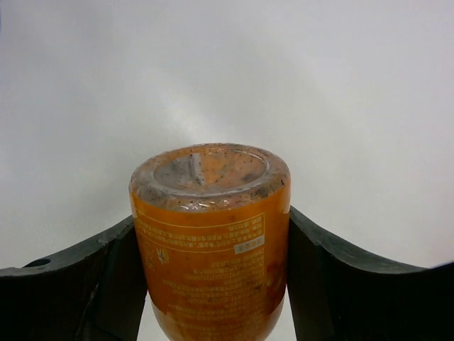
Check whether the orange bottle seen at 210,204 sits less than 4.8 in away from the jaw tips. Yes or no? yes
